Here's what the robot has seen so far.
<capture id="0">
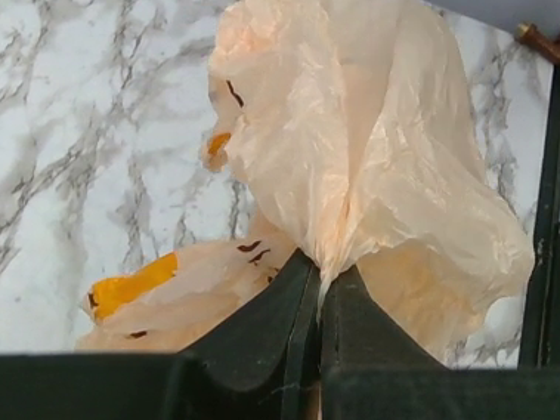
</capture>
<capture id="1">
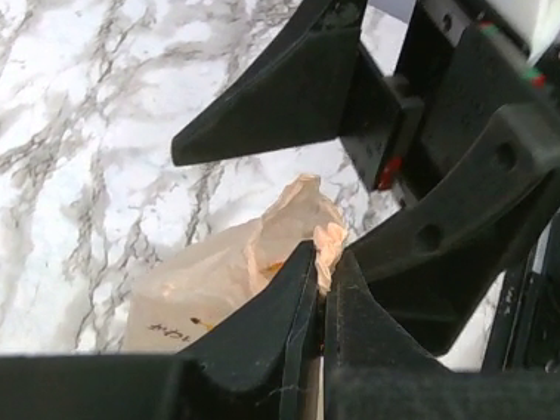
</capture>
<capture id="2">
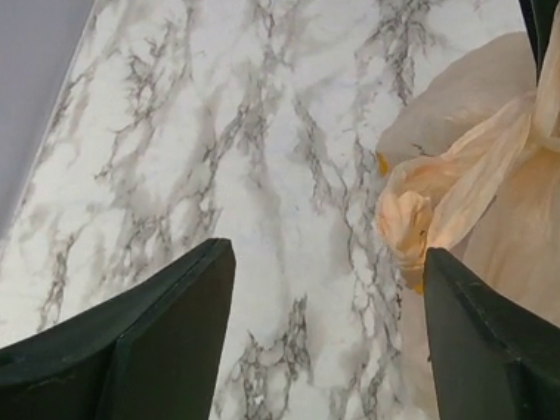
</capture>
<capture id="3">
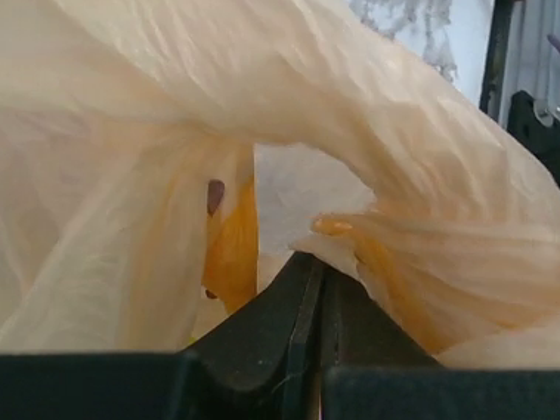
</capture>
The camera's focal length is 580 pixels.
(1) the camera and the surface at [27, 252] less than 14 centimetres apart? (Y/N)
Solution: N
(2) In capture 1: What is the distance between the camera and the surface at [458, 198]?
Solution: 15.8 centimetres
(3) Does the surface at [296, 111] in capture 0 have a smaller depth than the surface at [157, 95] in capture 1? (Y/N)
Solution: Y
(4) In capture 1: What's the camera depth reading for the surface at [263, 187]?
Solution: 59.3 centimetres
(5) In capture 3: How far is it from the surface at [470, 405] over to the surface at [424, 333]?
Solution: 11.2 centimetres
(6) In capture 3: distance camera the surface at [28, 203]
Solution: 25.7 centimetres
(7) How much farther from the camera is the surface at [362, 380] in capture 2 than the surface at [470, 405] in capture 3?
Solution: 43.0 centimetres
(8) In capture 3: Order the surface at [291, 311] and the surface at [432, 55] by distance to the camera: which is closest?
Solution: The surface at [291, 311]
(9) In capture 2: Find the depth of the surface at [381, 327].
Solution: 47.0 centimetres
